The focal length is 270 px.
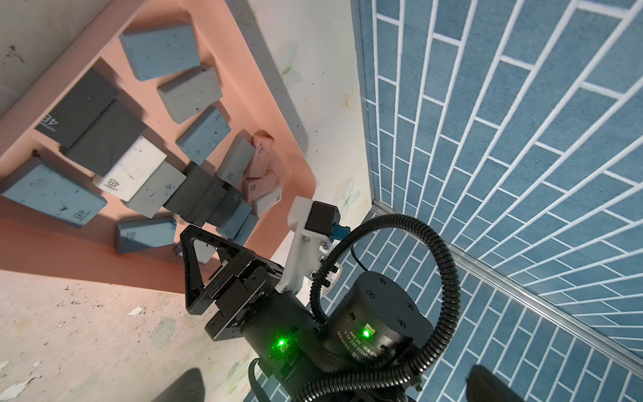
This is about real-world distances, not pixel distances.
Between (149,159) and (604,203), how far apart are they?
21.31 inches

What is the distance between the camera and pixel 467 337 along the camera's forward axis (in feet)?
2.313

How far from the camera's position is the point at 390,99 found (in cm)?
47.4

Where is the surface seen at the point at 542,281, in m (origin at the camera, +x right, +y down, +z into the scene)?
(0.540, 0.185, 0.613)

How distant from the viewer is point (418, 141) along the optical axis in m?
0.512

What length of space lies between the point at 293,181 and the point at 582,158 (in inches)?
14.65

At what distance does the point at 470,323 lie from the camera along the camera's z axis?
718 millimetres

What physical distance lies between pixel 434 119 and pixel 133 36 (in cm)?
40.4

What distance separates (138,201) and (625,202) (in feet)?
1.811

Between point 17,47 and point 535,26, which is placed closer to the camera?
point 17,47

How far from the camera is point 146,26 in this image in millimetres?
186

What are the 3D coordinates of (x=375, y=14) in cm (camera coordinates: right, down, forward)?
(7.3, -23.1, 36.9)

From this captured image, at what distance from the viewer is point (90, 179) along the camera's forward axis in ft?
0.642

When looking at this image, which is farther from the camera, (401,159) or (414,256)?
(414,256)

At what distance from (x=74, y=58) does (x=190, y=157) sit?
0.319 feet

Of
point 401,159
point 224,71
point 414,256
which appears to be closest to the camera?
point 224,71

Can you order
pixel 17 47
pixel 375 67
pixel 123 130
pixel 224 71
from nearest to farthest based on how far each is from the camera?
pixel 17 47
pixel 123 130
pixel 224 71
pixel 375 67

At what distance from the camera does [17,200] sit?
16.3 cm

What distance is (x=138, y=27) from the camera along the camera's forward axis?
182mm

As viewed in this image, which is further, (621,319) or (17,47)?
(621,319)

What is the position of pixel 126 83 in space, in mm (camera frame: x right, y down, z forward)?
(-129, -73, 190)

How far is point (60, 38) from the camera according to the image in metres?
0.159

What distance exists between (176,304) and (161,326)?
30 millimetres
